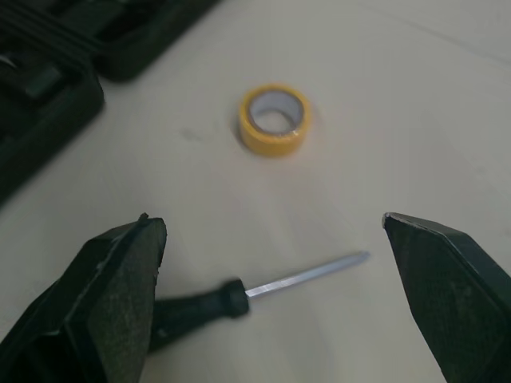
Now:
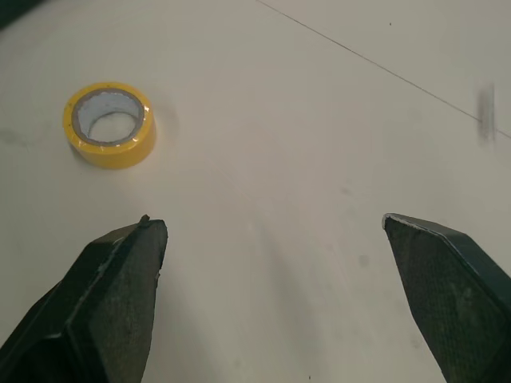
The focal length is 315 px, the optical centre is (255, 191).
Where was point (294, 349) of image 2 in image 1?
hidden
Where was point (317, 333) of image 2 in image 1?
hidden
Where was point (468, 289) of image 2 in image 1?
on the gripper
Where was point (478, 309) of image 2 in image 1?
on the gripper
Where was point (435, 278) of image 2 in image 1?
on the gripper
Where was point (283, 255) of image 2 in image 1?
hidden
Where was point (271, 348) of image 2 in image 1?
hidden
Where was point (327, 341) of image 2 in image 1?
hidden
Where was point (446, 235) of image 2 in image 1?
on the gripper
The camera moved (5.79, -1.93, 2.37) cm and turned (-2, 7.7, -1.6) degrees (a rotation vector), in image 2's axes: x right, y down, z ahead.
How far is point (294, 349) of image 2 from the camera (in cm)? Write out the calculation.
Same point in image 1: hidden, so can't triangulate
Depth by eye ≈ 14.7 cm
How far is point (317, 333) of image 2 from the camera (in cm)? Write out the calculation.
Same point in image 1: hidden, so can't triangulate
Depth by eye ≈ 15.1 cm
